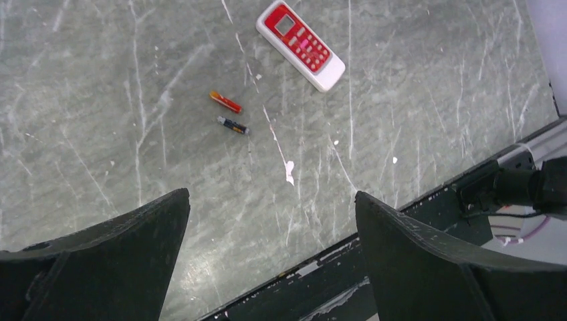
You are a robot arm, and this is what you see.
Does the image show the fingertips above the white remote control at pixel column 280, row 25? no
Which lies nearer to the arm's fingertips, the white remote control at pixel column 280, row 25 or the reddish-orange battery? the reddish-orange battery
